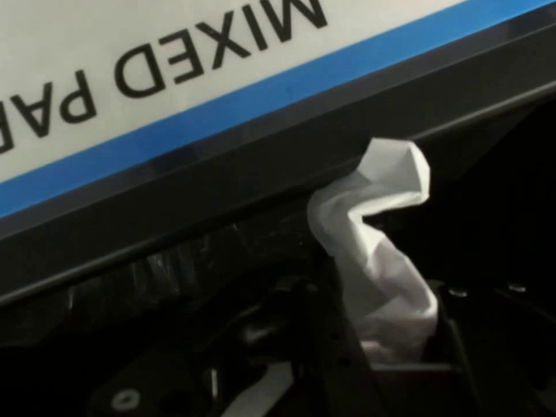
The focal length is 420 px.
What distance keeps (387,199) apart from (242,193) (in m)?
0.044

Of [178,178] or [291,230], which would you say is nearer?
[178,178]

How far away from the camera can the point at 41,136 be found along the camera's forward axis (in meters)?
0.133

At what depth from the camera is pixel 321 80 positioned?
0.440ft

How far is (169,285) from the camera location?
501mm

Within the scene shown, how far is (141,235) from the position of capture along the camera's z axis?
126 millimetres

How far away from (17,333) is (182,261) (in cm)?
20.4

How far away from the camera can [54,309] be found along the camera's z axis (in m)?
0.364

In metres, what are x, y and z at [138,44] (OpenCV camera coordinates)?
(-0.046, -0.054, 0.139)

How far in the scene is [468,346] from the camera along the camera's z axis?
9.5cm

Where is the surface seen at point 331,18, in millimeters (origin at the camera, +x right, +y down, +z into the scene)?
(17, -62, 139)

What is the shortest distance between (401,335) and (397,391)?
0.033 metres

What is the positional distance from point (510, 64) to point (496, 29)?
0.040 feet

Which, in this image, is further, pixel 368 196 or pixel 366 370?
pixel 368 196

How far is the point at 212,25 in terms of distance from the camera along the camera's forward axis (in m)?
0.139

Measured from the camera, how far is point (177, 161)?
0.426ft

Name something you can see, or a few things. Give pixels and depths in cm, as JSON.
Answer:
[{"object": "crumpled white tissue", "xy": [397, 272], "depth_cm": 12.7}]

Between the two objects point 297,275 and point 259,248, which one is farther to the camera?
point 259,248
